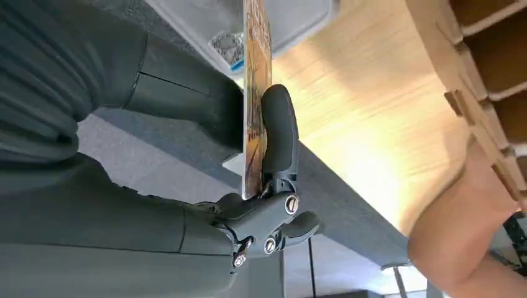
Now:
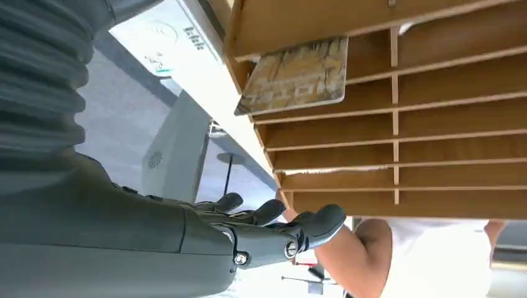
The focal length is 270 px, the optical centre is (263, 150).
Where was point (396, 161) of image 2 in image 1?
out of view
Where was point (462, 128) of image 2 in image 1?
out of view
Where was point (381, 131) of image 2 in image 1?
out of view
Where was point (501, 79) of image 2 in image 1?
out of view
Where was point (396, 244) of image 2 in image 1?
out of view
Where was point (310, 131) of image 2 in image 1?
out of view
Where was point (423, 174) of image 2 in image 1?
out of view
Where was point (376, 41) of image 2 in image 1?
out of view
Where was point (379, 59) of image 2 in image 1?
out of view
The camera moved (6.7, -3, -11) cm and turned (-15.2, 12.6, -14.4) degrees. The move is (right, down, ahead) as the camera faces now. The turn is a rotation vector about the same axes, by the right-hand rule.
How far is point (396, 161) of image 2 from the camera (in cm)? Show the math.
Same point in image 1: out of view, so can't triangulate
Depth by eye ≈ 20.1 cm
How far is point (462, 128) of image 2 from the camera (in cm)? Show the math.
Same point in image 1: out of view, so can't triangulate
Depth by eye ≈ 17.1 cm
